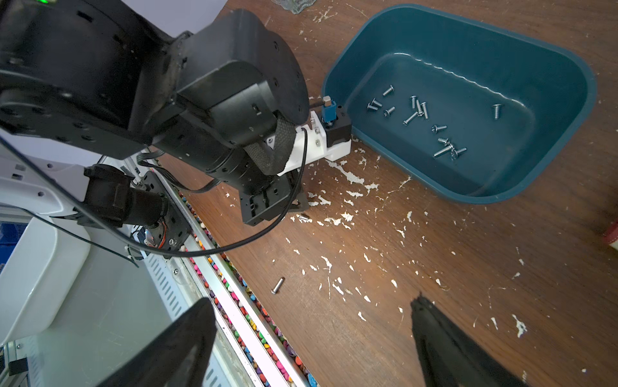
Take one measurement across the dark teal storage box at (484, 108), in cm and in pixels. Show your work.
Real size ≈ 24.5 cm
Edges: (363, 26), (554, 156)
Apparent size = √((554 − 363)² + (156 − 26)²) = 231 px
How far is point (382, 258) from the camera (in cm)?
27.4
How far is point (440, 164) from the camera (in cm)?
27.2
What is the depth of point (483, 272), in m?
0.23
